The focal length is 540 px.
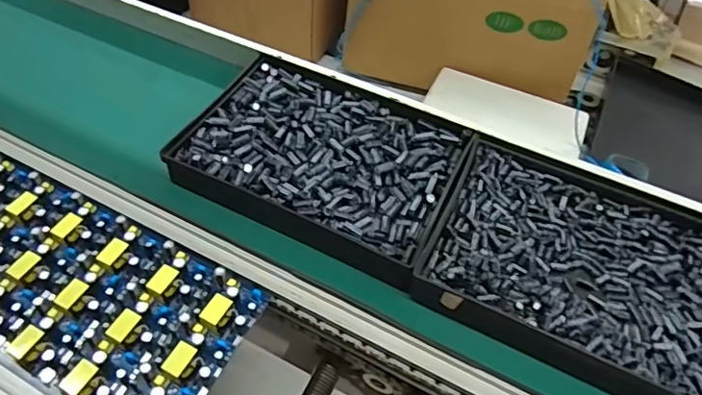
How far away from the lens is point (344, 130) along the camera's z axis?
496 mm

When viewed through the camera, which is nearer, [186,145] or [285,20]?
[186,145]

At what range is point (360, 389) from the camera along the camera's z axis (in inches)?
19.11

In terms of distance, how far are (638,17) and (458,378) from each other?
0.567 meters

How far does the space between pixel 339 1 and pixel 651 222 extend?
47.5 cm

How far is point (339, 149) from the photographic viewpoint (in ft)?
1.589

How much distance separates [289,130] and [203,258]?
0.142m

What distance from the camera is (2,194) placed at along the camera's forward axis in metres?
0.445

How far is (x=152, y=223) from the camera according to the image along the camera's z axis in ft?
1.391

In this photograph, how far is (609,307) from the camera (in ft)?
1.363

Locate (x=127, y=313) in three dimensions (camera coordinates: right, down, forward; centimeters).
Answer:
(-16.1, 8.3, 38.6)

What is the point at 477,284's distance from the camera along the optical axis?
400 mm

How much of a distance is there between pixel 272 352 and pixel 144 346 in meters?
0.146

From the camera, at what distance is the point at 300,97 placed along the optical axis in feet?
1.684

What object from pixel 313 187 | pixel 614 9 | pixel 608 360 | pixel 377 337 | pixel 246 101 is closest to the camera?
pixel 608 360

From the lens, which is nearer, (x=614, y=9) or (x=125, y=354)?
(x=125, y=354)

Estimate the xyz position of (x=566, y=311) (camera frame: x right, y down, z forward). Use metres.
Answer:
(0.151, 0.080, 0.401)

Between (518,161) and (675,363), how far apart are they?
186mm

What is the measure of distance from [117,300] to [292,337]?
17.1 cm

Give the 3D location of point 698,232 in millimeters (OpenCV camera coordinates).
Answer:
(274, 26, 452)

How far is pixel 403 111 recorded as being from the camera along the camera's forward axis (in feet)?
1.654

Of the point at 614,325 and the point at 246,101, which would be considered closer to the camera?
the point at 614,325

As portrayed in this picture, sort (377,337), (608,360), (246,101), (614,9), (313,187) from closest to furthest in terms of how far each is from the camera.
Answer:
(608,360) < (377,337) < (313,187) < (246,101) < (614,9)
